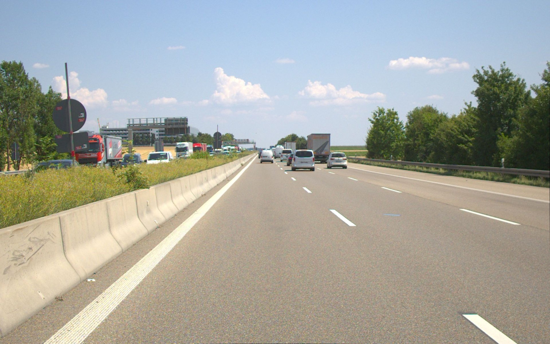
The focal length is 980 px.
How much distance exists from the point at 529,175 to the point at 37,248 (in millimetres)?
45618

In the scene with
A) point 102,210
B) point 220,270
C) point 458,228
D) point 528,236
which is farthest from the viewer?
point 458,228

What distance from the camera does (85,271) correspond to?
459 inches

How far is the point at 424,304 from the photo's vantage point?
10.1 m

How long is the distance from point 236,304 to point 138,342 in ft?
7.23

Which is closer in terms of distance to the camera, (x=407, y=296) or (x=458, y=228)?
(x=407, y=296)

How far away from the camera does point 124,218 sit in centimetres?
1600

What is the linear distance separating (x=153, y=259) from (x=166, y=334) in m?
5.90

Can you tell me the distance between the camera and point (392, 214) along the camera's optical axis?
2494 cm

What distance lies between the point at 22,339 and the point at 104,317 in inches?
45.9

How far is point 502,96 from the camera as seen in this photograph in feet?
227

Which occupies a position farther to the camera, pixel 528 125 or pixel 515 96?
pixel 515 96

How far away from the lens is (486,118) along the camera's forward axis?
73467mm

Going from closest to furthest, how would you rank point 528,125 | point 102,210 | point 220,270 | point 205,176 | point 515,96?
point 220,270
point 102,210
point 205,176
point 528,125
point 515,96

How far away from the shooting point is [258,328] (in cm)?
870

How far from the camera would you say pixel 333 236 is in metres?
18.3

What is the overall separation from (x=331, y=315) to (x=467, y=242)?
835 cm

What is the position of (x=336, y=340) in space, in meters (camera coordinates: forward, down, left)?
(8.12, 1.42, -0.52)

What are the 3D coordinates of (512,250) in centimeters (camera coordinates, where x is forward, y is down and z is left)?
(1580, 131, -386)

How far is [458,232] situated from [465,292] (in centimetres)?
865

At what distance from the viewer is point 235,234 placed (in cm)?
1862

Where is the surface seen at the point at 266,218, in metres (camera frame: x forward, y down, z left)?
(23.32, 1.17, 0.16)

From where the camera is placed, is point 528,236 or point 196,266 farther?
point 528,236
